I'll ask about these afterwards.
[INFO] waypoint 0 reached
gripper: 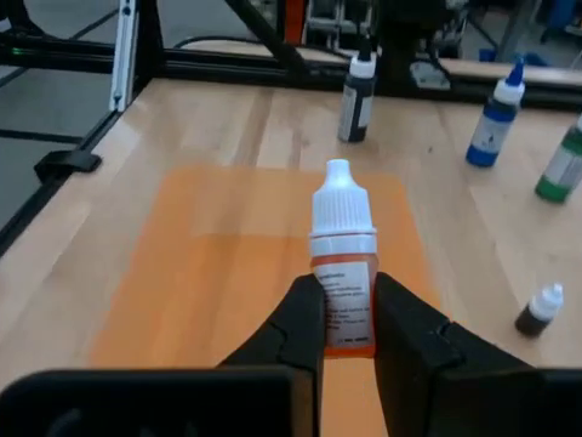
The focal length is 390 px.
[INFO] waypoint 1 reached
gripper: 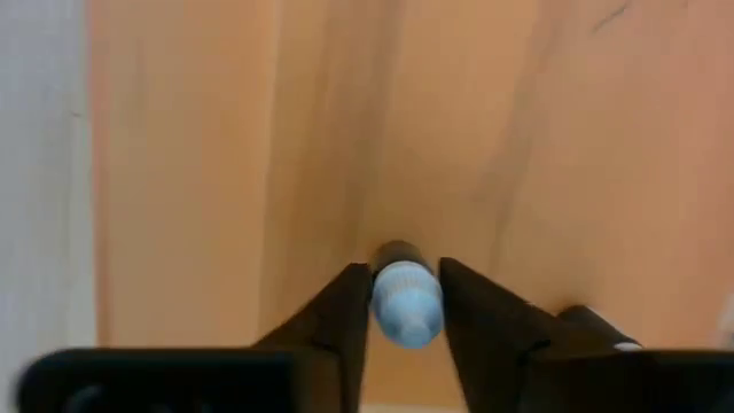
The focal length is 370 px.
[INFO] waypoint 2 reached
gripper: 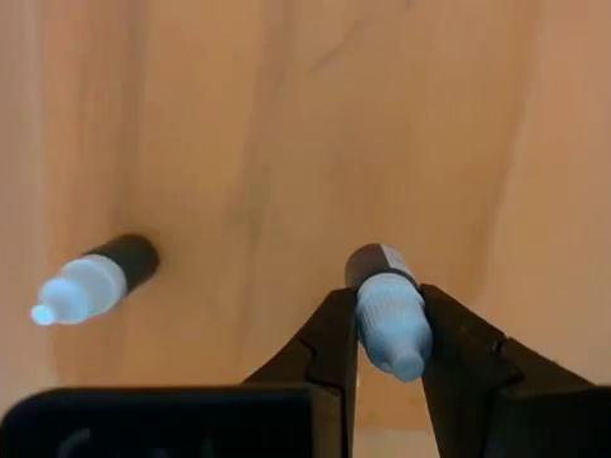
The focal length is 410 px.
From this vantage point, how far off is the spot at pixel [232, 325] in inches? 6.1 inches.
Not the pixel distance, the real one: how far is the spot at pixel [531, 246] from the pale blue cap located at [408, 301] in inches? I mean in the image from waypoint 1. 2.2 inches.
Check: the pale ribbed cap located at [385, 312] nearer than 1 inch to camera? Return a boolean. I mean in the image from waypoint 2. False
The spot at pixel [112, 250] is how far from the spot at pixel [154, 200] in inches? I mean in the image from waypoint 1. 0.9 inches.
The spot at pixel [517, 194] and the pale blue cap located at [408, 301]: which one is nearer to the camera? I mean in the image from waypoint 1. The pale blue cap located at [408, 301].
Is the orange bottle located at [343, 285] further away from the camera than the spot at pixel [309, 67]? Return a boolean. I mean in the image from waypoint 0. False
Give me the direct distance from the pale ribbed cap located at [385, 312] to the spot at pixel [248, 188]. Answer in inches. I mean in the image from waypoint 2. 3.0 inches.
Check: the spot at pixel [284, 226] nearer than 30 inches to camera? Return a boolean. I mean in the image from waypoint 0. True
